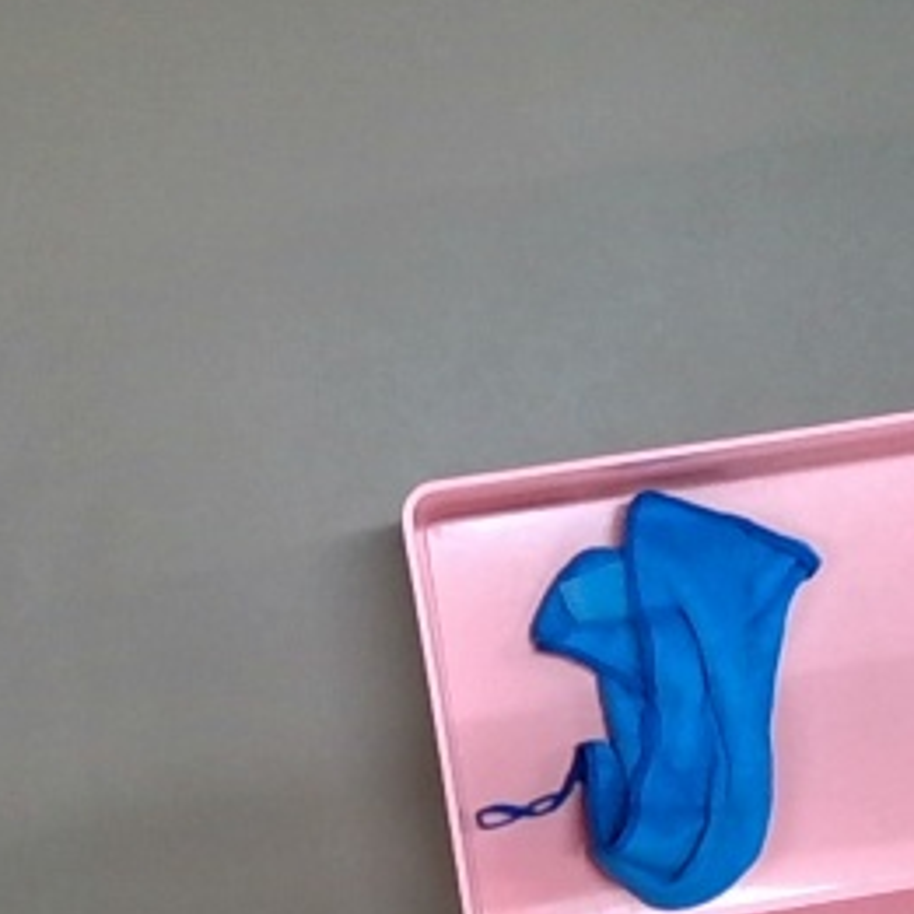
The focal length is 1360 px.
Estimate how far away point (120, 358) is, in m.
0.646
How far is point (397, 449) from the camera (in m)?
0.653
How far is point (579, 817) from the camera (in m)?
0.665
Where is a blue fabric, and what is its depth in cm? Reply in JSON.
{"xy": [677, 614], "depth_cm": 62.8}
